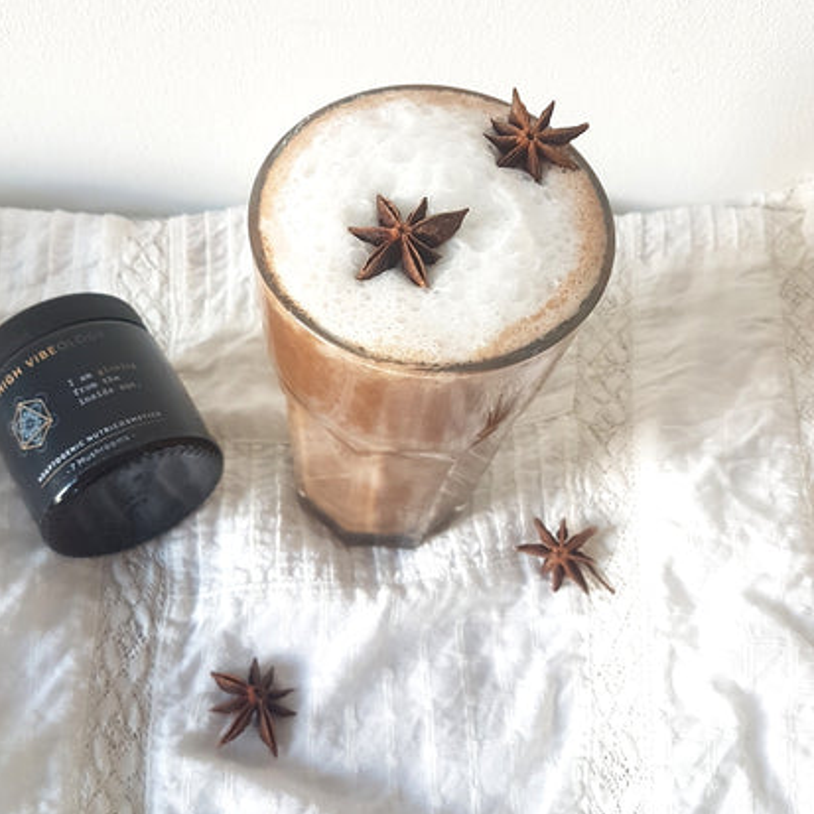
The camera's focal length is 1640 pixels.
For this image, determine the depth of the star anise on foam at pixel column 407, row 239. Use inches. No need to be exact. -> 16 in
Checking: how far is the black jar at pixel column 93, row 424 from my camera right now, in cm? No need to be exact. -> 48 cm
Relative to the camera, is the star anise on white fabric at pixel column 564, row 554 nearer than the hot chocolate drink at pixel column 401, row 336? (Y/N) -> N
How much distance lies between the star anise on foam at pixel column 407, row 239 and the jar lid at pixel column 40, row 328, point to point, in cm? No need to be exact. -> 14 cm
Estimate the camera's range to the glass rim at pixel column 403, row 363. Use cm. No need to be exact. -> 41 cm
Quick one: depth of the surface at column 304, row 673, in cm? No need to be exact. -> 51 cm
